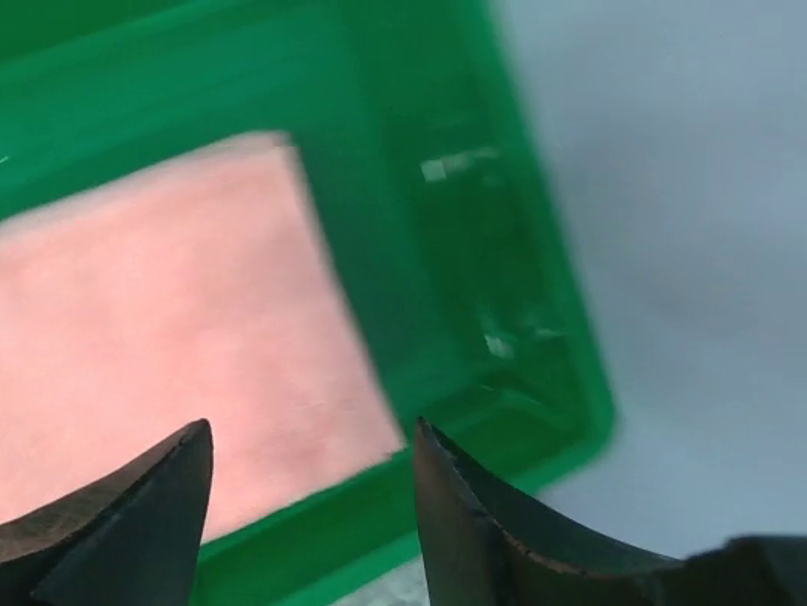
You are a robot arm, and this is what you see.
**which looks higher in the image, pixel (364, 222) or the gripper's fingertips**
In the image, pixel (364, 222) appears higher than the gripper's fingertips.

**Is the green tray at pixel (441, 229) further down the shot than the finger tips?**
No.

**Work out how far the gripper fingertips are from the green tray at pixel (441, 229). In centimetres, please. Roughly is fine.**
Something like 16 cm.

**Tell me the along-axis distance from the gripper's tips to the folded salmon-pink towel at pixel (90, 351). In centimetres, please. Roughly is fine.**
Looks like 7 cm.

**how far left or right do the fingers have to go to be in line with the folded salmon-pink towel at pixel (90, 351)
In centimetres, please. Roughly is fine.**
Something like 9 cm left.

